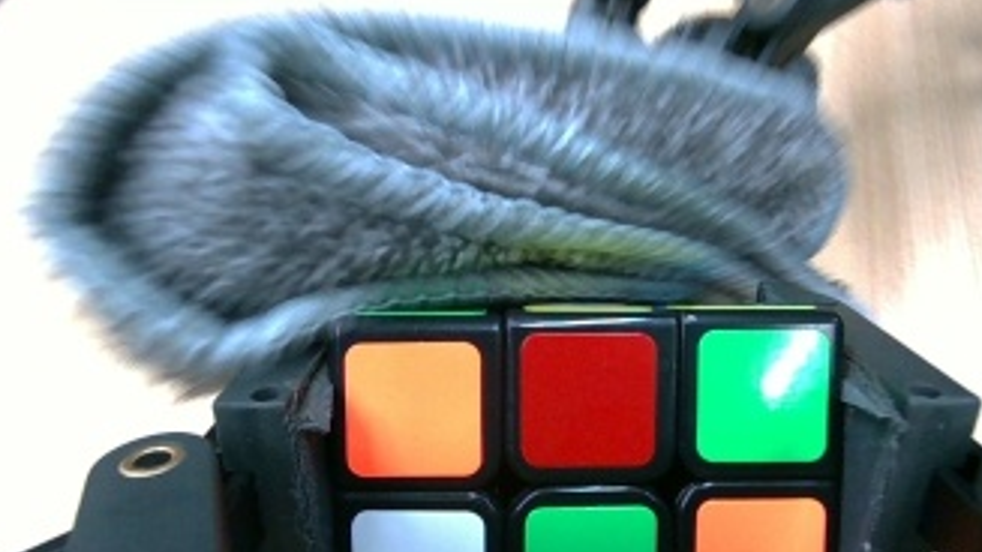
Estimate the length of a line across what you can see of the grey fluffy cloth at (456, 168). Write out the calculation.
Actual size ≈ 11.9 cm
Edge pixels: (36, 236), (816, 110)
Apparent size = √((816 − 36)² + (236 − 110)²) = 790 px
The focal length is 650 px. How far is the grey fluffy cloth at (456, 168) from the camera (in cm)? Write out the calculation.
Distance = focal length × actual size / apparent size = 650 × 11.9 / 790 = 9.8 cm
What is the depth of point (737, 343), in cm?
8.1
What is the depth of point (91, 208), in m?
0.091
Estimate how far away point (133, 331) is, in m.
0.093
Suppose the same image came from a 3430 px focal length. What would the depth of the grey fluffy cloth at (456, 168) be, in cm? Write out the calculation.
Distance = focal length × actual size / apparent size = 3430 × 11.9 / 790 = 51.7 cm
